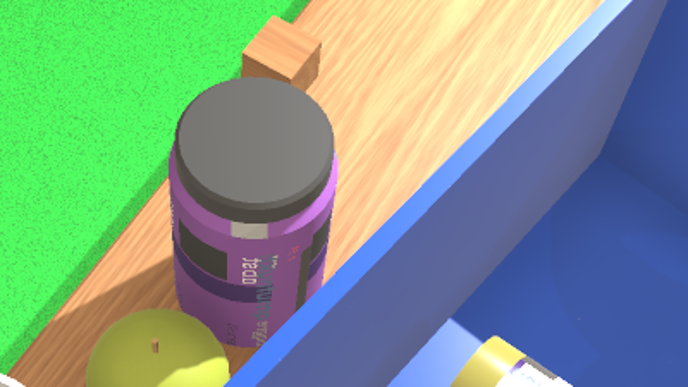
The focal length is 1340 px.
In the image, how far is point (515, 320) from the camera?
657 millimetres

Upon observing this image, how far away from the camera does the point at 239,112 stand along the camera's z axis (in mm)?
556

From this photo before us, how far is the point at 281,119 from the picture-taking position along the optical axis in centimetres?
55.6

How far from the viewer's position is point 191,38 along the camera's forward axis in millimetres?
1622
